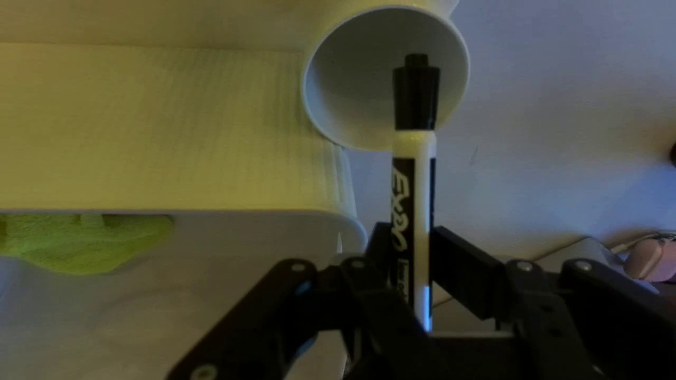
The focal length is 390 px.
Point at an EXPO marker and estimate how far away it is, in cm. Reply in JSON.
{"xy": [415, 190], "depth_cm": 14.5}
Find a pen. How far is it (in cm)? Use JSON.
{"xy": [415, 145], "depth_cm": 14.3}
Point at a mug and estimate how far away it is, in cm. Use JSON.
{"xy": [338, 89], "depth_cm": 23.8}
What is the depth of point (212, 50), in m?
0.276
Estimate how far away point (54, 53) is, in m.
0.262
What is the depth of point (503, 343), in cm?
9.0
